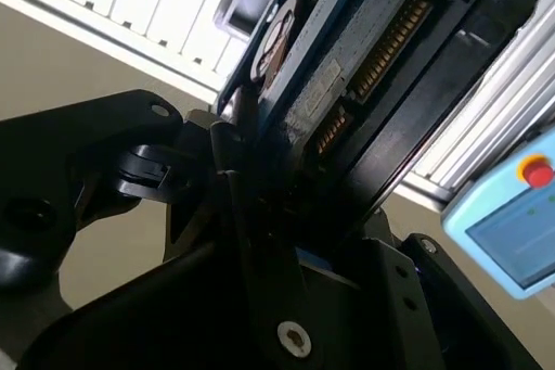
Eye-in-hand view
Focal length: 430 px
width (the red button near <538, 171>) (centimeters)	2.9
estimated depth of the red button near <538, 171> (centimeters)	47.0
